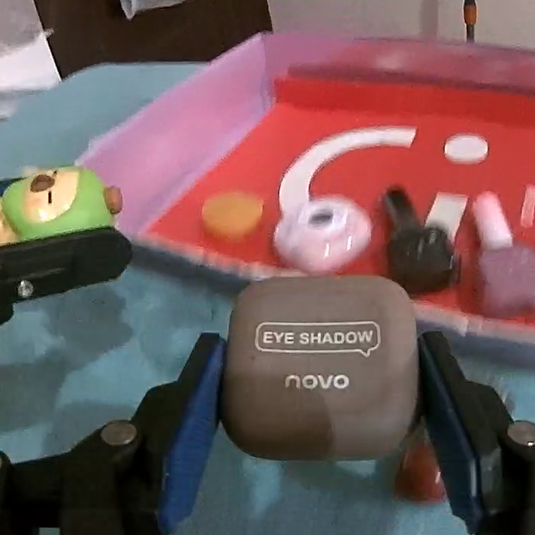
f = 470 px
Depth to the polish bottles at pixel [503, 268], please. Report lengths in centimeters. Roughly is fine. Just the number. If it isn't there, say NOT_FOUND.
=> 22
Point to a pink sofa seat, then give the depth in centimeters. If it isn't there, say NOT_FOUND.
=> NOT_FOUND
